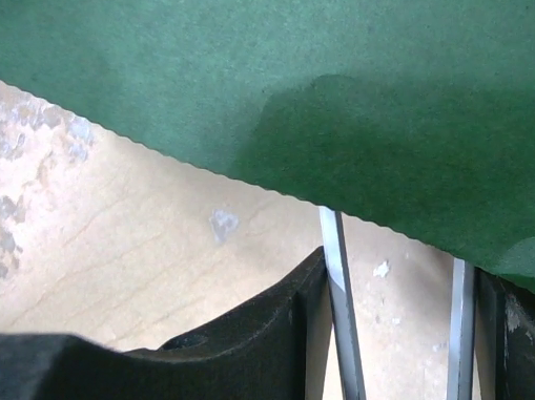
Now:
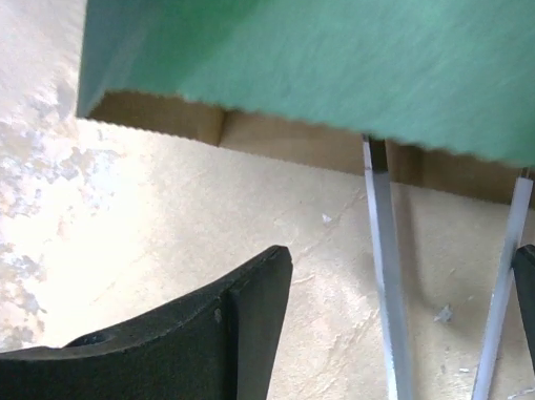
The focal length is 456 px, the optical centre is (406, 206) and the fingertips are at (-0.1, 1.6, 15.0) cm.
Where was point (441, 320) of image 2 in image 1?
[380, 275]
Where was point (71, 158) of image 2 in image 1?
[54, 107]
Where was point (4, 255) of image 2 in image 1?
out of view
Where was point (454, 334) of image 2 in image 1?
[389, 288]
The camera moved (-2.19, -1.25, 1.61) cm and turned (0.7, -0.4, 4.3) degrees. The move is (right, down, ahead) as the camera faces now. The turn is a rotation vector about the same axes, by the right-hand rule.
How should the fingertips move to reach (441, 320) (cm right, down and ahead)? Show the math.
Same point in image 1: (380, 275)
Lens distortion: small
Corrected for the turn = (380, 275) rotated by (-0.7, 0.4, -4.3) degrees = (389, 282)
Shift in x = 389 − 441 = -52 px
Pixels from centre = 389 − 406 = -17 px
Depth = (focal length × move right − pixels from centre × move ahead) ÷ shift = (456 × (-2.19) − (-17) × 1.61) ÷ (-52) = (-998.64 − (-27.37)) ÷ (-52) = -971.27 ÷ (-52) = 18.7 cm
Right of the camera = (x − centre x) × depth ÷ focal length = (441 − 406) × 18.7 ÷ 456 = 1.4 cm
Down from the camera = (y − centre y) × depth ÷ focal length = (320 − 206) × 18.7 ÷ 456 = 4.7 cm
From the fingertips = (right, down, depth) − fingertips = (1.4, 4.7, 18.7) − (-0.1, 1.6, 15.0) = (1.5, 3.1, 3.7) cm
Would closing now pinch that exact spot? no
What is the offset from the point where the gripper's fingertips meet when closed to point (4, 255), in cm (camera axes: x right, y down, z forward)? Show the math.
Same point in image 1: out of view, so can't triangulate
Depth ≈ 25.9 cm
Right of the camera ≈ -23.3 cm
Down from the camera ≈ 2.9 cm
From the fingertips = (right, down, depth) − fingertips = (-23.3, 2.9, 25.9) − (-0.1, 1.6, 15.0) = (-23.2, 1.3, 10.9) cm
Would closing now pinch that exact spot? no
